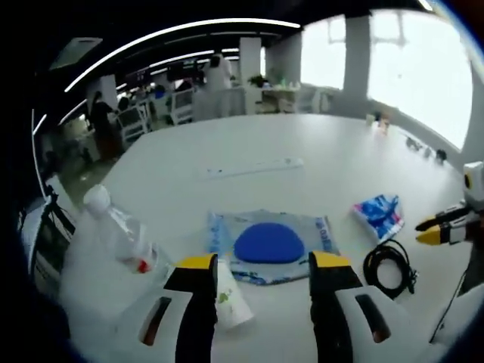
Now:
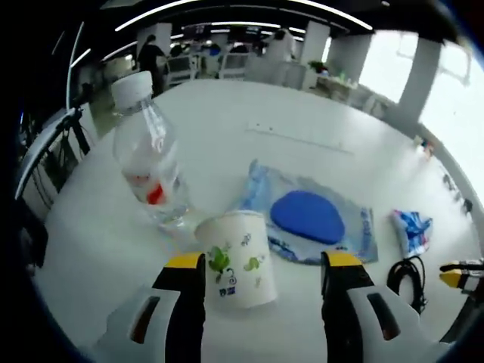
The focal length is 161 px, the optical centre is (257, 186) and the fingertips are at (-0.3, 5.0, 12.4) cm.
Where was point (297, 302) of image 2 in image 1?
[272, 318]
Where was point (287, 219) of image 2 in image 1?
[249, 253]
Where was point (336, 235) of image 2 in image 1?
[296, 252]
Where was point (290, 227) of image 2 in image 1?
[253, 258]
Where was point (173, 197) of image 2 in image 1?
[155, 263]
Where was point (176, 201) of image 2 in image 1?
[159, 265]
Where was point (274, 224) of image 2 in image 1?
[239, 260]
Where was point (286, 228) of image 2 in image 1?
[250, 260]
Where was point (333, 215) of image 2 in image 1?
[289, 236]
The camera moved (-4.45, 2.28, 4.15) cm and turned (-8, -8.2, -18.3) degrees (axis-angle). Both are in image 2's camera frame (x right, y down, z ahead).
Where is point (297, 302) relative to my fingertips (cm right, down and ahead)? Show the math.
Same point in image 1: (272, 318)
Lens distortion: too large to triangulate
Estimated depth: about 14.2 cm
Right of the camera: about 4.5 cm
Down from the camera: about 13.1 cm
Offset = (right, down, depth) - fingertips = (4.5, 13.1, 14.2) - (-0.3, 5.0, 12.4) = (4.8, 8.1, 1.8) cm
Would the fingertips close on that exact spot? no
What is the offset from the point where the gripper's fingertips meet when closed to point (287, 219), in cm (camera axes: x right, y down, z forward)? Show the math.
Same point in image 1: (249, 253)
Lens distortion: too large to triangulate
Estimated depth: about 20.3 cm
Right of the camera: about 3.9 cm
Down from the camera: about 4.3 cm
Offset = (right, down, depth) - fingertips = (3.9, 4.3, 20.3) - (-0.3, 5.0, 12.4) = (4.2, -0.7, 7.9) cm
Would the fingertips close on that exact spot? no
